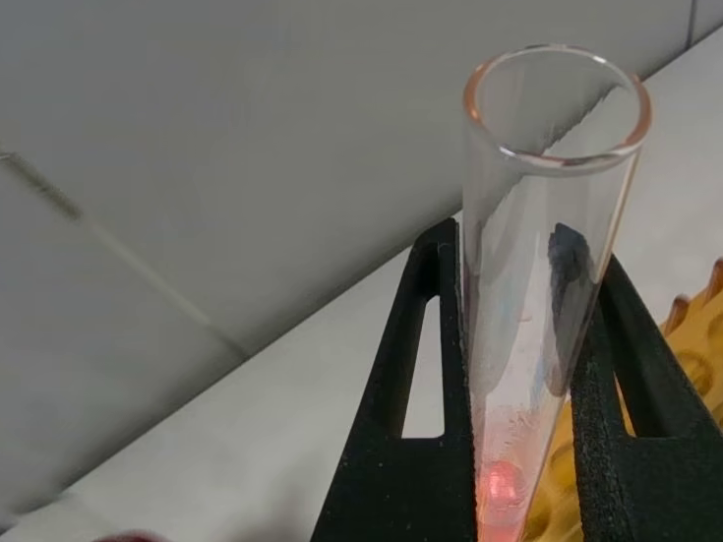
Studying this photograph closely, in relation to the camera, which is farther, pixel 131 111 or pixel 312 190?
pixel 312 190

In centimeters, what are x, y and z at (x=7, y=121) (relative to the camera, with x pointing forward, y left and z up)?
(27.5, 14.0, 6.0)

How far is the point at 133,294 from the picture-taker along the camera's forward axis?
0.364m

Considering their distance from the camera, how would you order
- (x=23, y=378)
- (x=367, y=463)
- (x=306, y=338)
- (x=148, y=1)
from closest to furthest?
(x=367, y=463) → (x=148, y=1) → (x=23, y=378) → (x=306, y=338)

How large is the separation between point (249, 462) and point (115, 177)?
18.5 cm

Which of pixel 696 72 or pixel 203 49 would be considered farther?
pixel 696 72

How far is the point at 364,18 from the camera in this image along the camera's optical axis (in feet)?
1.032

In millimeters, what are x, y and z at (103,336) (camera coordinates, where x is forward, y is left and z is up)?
(375, 140, -36)

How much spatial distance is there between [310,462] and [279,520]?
35 millimetres

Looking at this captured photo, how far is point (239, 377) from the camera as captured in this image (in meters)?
0.430

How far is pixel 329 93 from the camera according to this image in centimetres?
33.5

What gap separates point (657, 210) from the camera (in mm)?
387

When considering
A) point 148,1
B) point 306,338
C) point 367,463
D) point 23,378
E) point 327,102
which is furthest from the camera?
point 306,338

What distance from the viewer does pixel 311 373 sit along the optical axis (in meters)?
0.413

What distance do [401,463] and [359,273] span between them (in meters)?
0.367

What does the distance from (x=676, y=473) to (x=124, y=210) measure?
30.2 cm

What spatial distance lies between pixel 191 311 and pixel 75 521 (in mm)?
152

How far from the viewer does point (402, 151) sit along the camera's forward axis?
1.272ft

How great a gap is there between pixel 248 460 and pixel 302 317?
0.333 ft

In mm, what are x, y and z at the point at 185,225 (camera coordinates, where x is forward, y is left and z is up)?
(350, 90, 24)

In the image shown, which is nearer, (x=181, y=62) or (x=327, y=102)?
(x=181, y=62)

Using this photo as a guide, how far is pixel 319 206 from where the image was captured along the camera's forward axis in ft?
1.262

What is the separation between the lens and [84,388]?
0.393 metres
